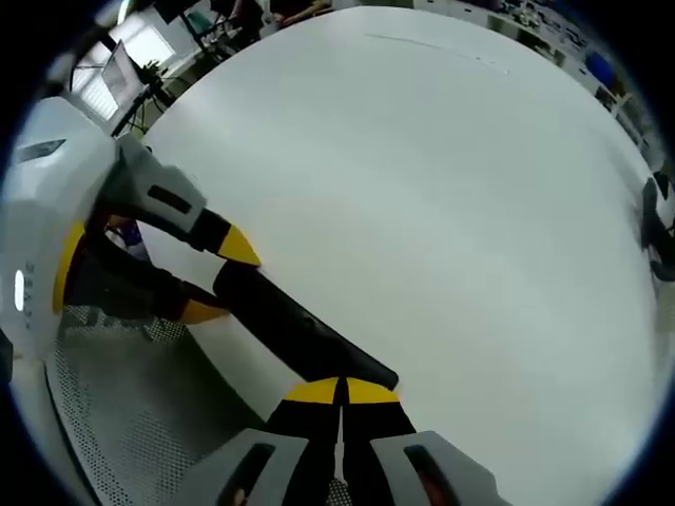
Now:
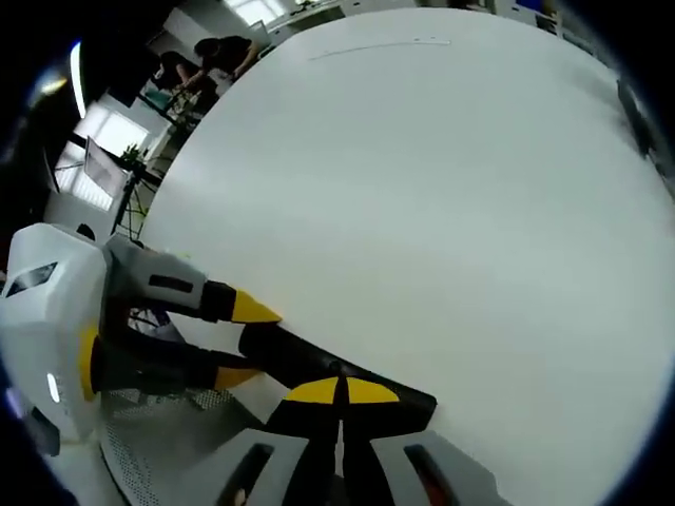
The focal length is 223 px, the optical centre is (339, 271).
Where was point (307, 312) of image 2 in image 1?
[291, 265]
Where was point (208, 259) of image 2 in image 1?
[201, 189]
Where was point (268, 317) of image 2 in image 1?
[250, 260]
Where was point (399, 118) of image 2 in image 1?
[432, 120]
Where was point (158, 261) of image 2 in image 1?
[165, 172]
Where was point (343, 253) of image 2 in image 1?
[342, 220]
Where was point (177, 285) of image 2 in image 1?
[176, 203]
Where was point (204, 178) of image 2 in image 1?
[219, 110]
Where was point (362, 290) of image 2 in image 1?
[351, 259]
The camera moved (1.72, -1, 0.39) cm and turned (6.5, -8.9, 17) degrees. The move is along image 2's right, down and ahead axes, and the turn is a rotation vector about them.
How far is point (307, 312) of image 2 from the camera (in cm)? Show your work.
Same point in image 1: (291, 265)
Lens distortion: small
Without the rotation = (291, 265) rotated by (-6.5, 8.9, -17) degrees = (330, 299)
Shift in x = 330 - 307 = 23 px
Pixels from centre = 330 - 339 = -9 px
Depth = (focal length * move right - pixels from centre * move ahead) / shift = (223 * 1.72 - (-9) * 0.39) / 23 = (383.56 - (-3.51)) / 23 = 387.07 / 23 = 16.8 cm
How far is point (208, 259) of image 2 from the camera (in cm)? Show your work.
Same point in image 1: (201, 189)
Lens distortion: too large to triangulate
Estimated depth: about 24.8 cm
